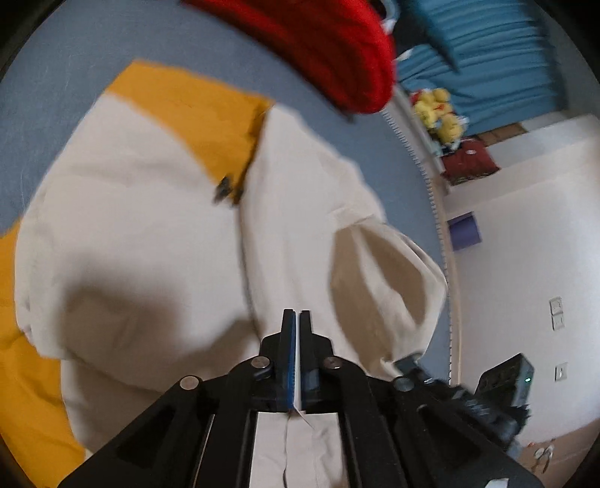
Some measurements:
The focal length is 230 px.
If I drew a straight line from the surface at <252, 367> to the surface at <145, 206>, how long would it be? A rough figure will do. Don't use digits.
One hundred forty-four millimetres
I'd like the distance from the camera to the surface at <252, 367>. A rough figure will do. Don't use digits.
Seventy-five millimetres
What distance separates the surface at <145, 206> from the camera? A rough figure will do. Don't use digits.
One hundred forty-five millimetres
